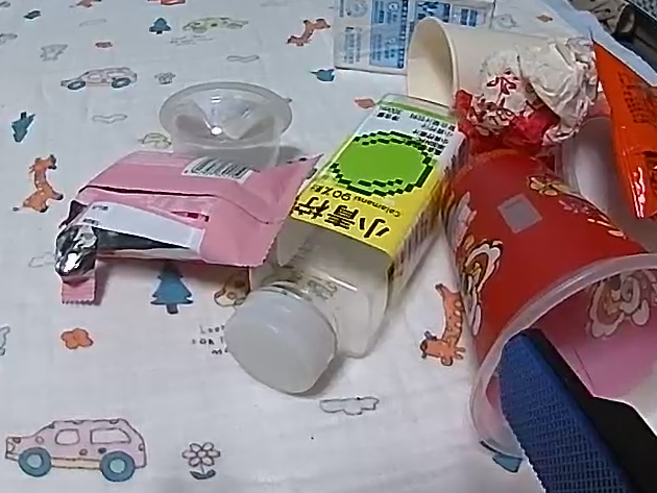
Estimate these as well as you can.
### Tapping the red cup on its right edge sends it which way, toward the centre or away from the centre of the image?
Toward the centre.

### If you flipped this picture across its horizontal axis, on which side of the plastic bottle at (360,225) would the pink packet at (157,205) be: right or left?
Left.

### Consider two statements: the pink packet at (157,205) is to the right of the red cup, and the pink packet at (157,205) is to the left of the red cup. Which statement holds, the first claim or the second claim?
The second claim.

